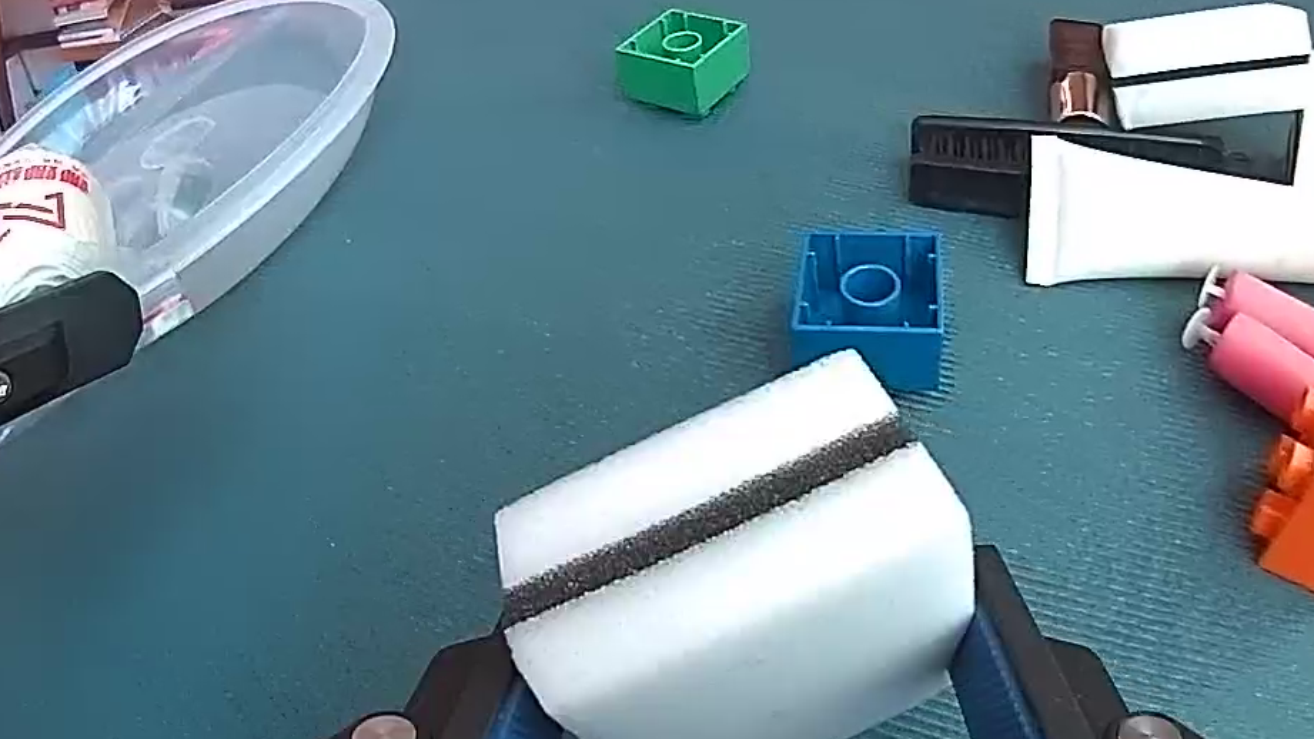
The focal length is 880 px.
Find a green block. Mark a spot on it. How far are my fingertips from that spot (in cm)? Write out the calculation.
Where the fingertips would meet: pixel (764, 583), depth ≈ 12.9 cm
Green block: pixel (681, 62), depth ≈ 25.9 cm
Ahead = object depth − fingertip depth = 25.9 − 12.9 = 13.0 cm
Right of the fingertips ≈ -2.4 cm
Down from the fingertips ≈ -12.2 cm
Total distance = √(ahead² + right² + down²) = √(13.0² + (-2.4)² + (-12.2)²) = 18.0 cm
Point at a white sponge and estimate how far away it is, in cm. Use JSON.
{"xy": [734, 587], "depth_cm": 8.5}
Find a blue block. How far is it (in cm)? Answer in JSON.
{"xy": [869, 301], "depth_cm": 19.5}
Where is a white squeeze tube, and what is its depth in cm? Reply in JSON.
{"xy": [1200, 226], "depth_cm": 19.9}
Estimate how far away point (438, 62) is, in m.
0.33
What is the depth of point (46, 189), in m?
0.13
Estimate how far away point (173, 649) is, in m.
0.16
